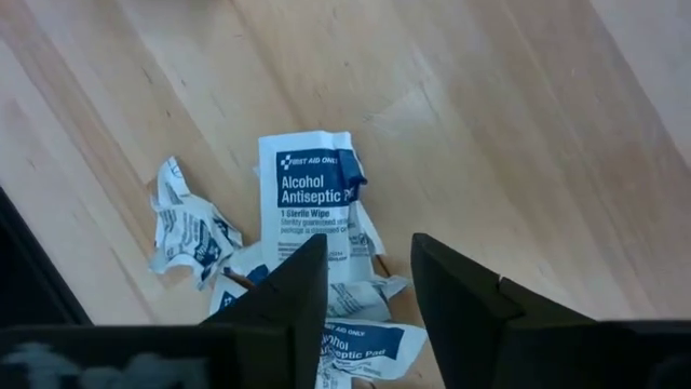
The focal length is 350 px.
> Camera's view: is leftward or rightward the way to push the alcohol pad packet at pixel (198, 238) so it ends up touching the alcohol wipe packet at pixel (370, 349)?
rightward
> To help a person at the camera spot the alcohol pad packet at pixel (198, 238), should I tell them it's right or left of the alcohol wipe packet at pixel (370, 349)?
left
